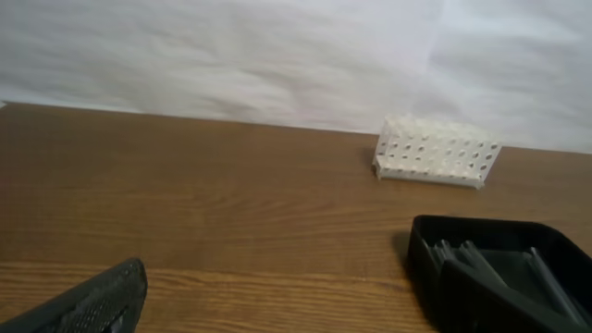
The lateral move that lines the hand up with the perforated white block near [430, 151] is 20.8 cm to the right.
Along the gripper's pointing direction, the perforated white block near [430, 151] lies ahead of the fingertips by 36.4 cm.
